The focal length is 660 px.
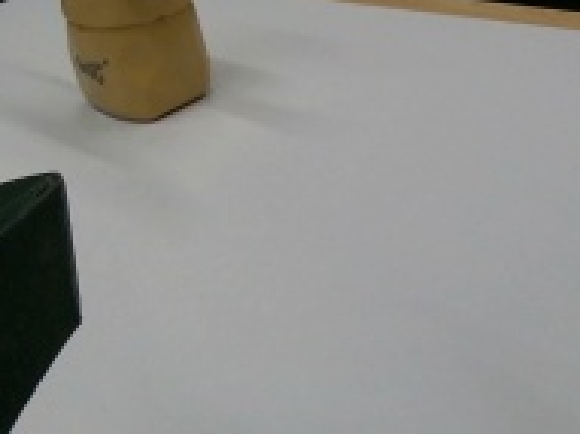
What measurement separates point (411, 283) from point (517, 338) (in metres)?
0.04

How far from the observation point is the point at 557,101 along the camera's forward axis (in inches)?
13.51

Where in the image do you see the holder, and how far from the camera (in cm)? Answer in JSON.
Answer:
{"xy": [135, 34], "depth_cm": 35.5}

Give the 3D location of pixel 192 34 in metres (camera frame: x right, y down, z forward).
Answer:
(-0.055, -0.105, 0.378)

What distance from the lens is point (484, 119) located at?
1.104ft

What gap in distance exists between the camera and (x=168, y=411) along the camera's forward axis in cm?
21.0

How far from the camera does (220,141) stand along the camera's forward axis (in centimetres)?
35.5

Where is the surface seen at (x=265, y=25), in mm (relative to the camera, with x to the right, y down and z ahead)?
(-18, -148, 504)

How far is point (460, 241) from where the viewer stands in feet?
0.84

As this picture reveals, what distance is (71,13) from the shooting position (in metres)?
0.36

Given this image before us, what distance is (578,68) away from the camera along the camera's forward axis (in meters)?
0.38

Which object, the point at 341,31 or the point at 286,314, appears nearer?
the point at 286,314

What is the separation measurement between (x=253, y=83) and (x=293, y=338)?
22.6 centimetres

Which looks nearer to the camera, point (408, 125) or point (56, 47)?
point (408, 125)

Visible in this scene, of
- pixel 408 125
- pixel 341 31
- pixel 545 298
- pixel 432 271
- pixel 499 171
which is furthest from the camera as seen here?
pixel 341 31

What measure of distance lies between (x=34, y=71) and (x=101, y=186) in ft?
0.64

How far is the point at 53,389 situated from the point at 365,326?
0.342 ft

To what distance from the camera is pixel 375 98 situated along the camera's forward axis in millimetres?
374
